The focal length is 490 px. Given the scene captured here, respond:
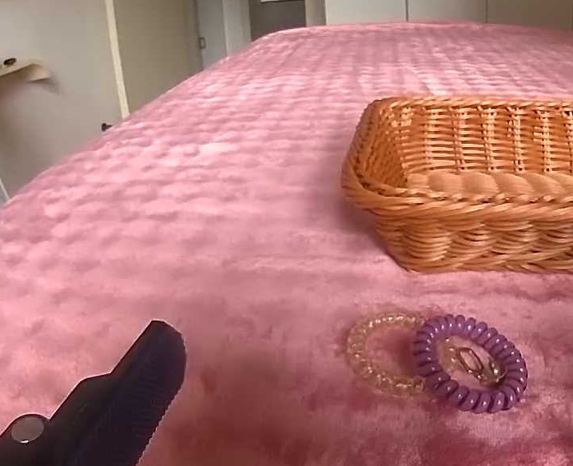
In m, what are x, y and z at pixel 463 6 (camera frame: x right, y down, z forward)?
(0.738, -0.978, 1.864)

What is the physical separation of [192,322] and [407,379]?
115 mm

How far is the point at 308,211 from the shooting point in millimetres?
350

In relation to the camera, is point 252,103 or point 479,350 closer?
point 479,350

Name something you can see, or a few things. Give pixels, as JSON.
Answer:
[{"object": "purple coil band", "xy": [470, 372]}, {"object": "clear bead bracelet", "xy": [374, 352]}]

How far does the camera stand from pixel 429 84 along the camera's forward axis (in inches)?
25.45

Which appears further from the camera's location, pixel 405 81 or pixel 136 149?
pixel 405 81

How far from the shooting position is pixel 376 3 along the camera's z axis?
1.937 m

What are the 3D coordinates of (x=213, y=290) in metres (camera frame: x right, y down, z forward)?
(-0.042, 0.033, 0.280)

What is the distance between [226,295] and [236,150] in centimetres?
23.5

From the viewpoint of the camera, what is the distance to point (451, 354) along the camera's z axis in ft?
0.688

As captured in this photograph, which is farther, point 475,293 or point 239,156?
point 239,156

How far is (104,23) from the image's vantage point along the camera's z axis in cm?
203.5

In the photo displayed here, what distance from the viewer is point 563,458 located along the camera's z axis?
5.92 inches

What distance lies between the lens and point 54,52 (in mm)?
1792

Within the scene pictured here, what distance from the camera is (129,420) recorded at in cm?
8.8

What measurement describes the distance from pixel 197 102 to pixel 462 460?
0.618 m

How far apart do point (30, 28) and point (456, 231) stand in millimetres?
1964
